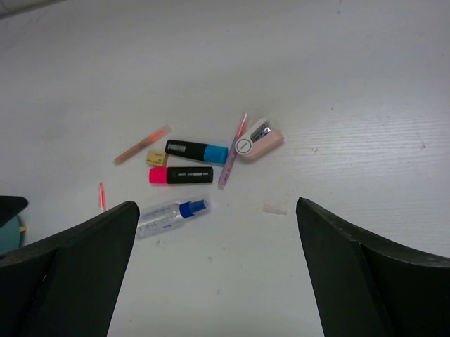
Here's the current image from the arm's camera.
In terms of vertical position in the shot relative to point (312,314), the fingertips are further up.
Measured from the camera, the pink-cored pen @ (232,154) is 416 mm away.
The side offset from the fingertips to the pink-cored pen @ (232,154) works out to 15 mm to the right.
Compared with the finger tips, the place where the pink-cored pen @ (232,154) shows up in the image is higher.
